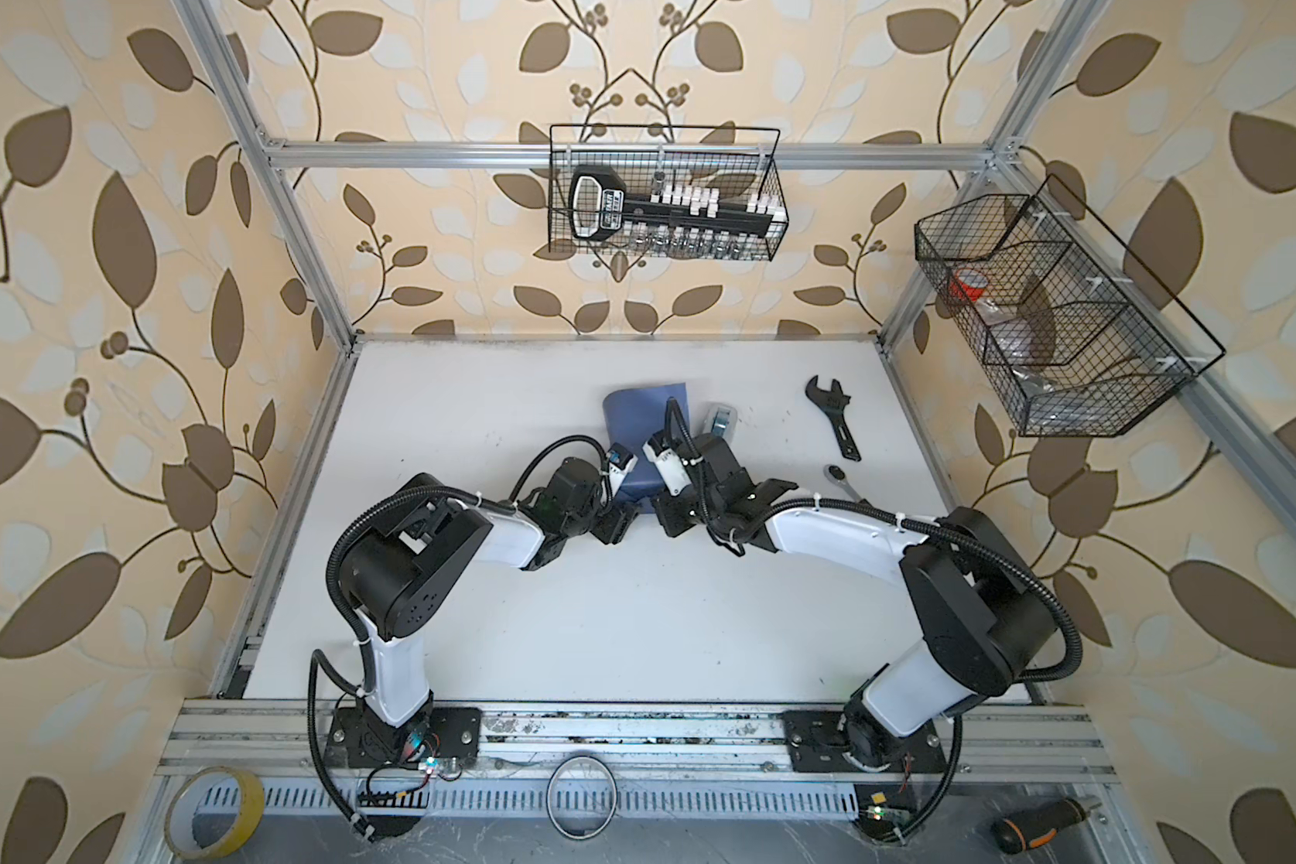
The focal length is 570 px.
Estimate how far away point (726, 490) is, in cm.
71.2
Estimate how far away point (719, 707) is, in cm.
78.4
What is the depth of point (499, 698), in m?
0.795
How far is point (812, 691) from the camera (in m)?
0.802
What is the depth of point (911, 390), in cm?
119.6
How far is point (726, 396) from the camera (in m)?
1.140
